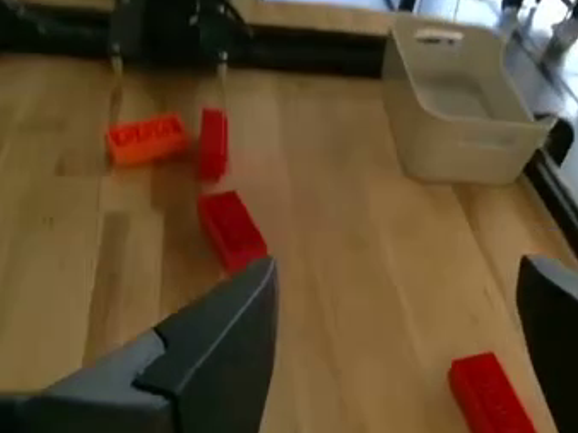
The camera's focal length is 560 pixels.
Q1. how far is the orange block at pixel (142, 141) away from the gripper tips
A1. 411 mm.

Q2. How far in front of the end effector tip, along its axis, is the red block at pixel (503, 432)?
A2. 175 mm.

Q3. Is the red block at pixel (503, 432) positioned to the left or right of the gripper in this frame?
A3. Right.

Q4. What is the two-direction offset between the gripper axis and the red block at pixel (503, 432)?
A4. Right: 84 mm, then down: 210 mm.

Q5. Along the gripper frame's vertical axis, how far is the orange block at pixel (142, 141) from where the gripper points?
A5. Down: 74 mm.

